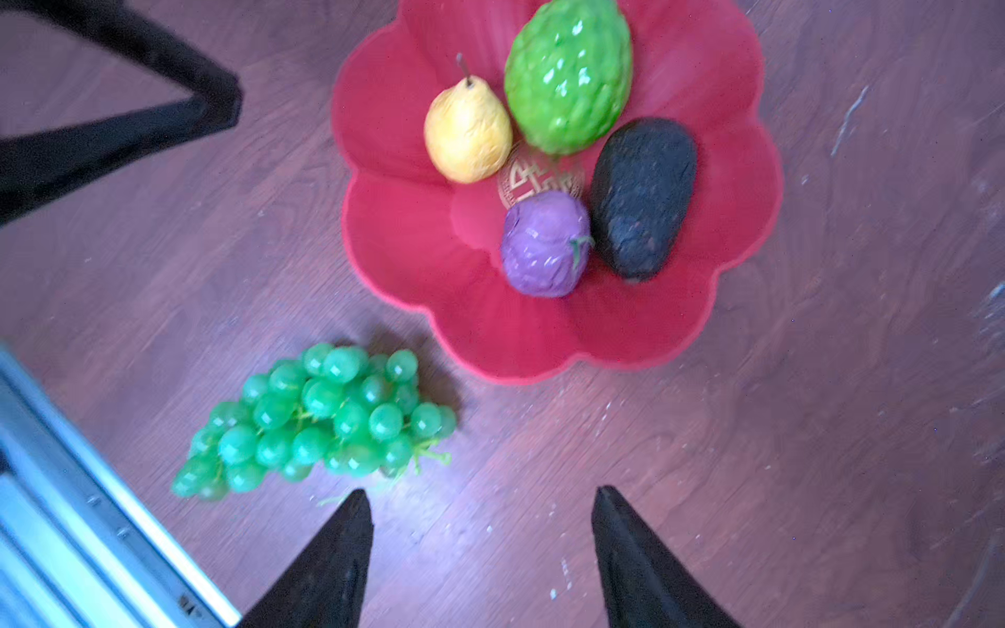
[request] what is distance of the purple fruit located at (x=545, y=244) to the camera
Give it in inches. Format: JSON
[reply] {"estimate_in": 7.7}
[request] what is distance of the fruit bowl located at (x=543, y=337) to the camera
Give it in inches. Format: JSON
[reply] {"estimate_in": 8.3}
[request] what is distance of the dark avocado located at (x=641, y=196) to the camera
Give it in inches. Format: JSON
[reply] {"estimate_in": 7.6}
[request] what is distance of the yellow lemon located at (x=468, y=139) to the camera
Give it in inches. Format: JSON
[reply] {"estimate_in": 8.1}
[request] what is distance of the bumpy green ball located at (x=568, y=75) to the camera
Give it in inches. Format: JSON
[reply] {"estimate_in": 7.6}
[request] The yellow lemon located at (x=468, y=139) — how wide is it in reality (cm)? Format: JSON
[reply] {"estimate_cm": 5.1}
